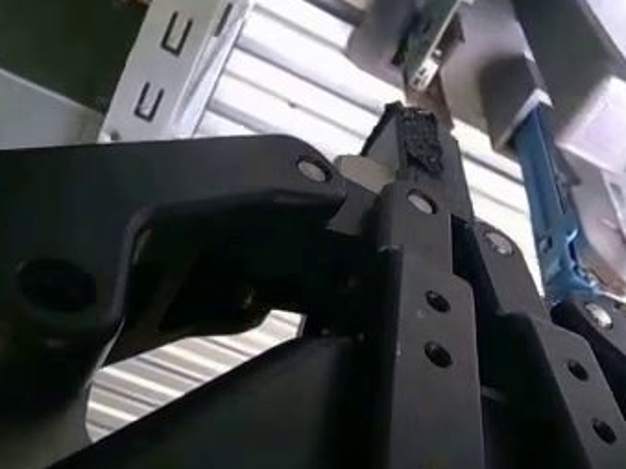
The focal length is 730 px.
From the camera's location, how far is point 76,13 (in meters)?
0.259

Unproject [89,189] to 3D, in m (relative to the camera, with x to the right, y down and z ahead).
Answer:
(-0.025, -0.005, 0.086)

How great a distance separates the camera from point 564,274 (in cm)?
24.5

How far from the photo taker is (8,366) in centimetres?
6.8

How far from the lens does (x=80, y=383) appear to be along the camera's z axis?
0.241 feet

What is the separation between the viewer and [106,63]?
9.56 inches

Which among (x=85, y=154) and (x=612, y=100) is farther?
(x=612, y=100)

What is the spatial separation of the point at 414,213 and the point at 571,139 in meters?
0.132

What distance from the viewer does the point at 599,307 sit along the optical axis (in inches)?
4.51

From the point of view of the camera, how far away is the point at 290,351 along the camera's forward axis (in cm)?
8.5

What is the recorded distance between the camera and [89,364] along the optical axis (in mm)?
73

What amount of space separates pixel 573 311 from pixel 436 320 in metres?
0.034

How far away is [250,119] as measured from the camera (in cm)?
39.5

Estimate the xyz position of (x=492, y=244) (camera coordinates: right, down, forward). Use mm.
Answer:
(30, 2, 121)

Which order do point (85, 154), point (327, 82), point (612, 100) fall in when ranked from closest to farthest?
point (85, 154) → point (612, 100) → point (327, 82)

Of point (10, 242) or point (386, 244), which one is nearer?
point (10, 242)

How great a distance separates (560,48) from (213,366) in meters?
0.310

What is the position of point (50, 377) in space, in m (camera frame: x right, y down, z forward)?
(-0.024, 0.013, 0.070)

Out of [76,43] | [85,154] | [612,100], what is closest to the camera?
[85,154]

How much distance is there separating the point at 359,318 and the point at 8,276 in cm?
4.7

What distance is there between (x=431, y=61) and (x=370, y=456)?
0.231 metres

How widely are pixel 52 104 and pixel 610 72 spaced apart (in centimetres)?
16.8
